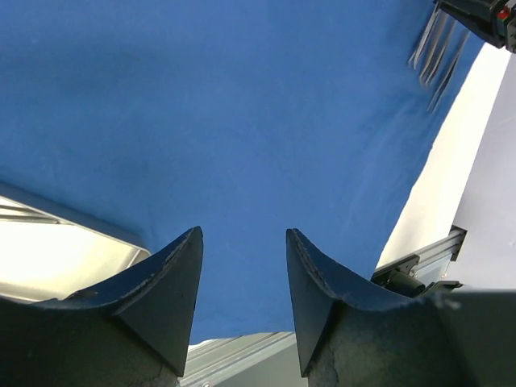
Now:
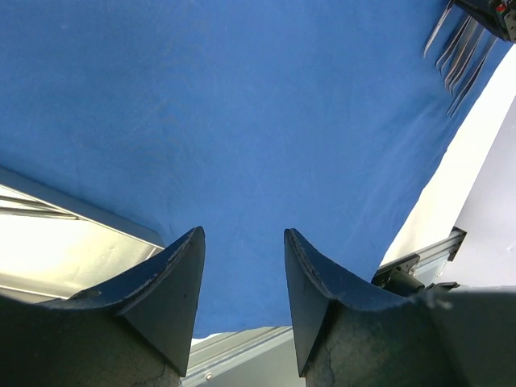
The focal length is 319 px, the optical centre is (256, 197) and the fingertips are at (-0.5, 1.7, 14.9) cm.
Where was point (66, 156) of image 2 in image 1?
[44, 163]
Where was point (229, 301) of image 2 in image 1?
[222, 305]
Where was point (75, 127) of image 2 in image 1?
[52, 135]
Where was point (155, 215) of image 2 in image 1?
[135, 218]
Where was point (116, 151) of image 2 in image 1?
[93, 157]
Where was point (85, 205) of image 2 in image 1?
[65, 209]
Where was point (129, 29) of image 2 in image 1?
[98, 44]
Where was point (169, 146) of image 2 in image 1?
[145, 150]
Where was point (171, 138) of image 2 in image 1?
[146, 142]
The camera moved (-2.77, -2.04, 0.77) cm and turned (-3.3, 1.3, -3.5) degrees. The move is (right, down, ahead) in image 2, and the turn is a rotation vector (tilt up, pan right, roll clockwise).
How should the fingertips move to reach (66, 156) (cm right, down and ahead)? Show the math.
In image 1: (44, 163)
Lens distortion: small
Without the rotation = (44, 163) rotated by (3.3, -1.3, 3.5) degrees = (35, 130)
Parallax in x = 35 - 66 = -31 px
Pixels from centre = 35 - 256 = -221 px
Depth = (focal length * move right - pixels from centre * move ahead) / parallax = (319 * (-2.77) - (-221) * 0.77) / (-31) = (-883.63 - (-170.17)) / (-31) = -713.46 / (-31) = 23.0 cm
Right of the camera ~ -13.9 cm
Down from the camera ~ -3.0 cm
Offset = (right, down, depth) - fingertips = (-13.9, -3.0, 23.0) - (-0.5, 1.7, 14.9) = (-13.4, -4.7, 8.1) cm
Between the fingers? no
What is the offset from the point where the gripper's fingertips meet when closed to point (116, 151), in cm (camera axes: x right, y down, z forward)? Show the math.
In image 1: (93, 157)
Lens distortion: small
Without the rotation = (93, 157) rotated by (3.3, -1.3, 3.5) degrees = (85, 127)
Parallax in x = 85 - 116 = -31 px
Pixels from centre = 85 - 256 = -171 px
Depth = (focal length * move right - pixels from centre * move ahead) / parallax = (319 * (-2.77) - (-171) * 0.77) / (-31) = (-883.63 - (-131.67)) / (-31) = -751.96 / (-31) = 24.3 cm
Right of the camera = (x - centre x) * depth / focal length = (116 - 256) * 24.3 / 319 = -10.7 cm
Down from the camera = (y - centre y) * depth / focal length = (151 - 197) * 24.3 / 319 = -3.5 cm
Offset = (right, down, depth) - fingertips = (-10.7, -3.5, 24.3) - (-0.5, 1.7, 14.9) = (-10.2, -5.2, 9.4) cm
Between the fingers? no
